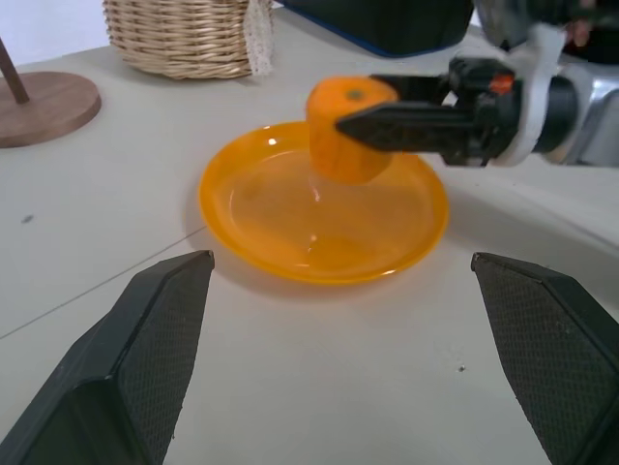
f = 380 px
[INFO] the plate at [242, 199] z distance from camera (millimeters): 297
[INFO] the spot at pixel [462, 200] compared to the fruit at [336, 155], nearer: fruit at [336, 155]
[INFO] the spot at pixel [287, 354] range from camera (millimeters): 213
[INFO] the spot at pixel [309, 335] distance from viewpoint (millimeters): 222
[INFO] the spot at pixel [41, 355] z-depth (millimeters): 206
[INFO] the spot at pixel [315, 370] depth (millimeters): 207
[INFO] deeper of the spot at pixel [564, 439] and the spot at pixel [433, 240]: spot at pixel [433, 240]
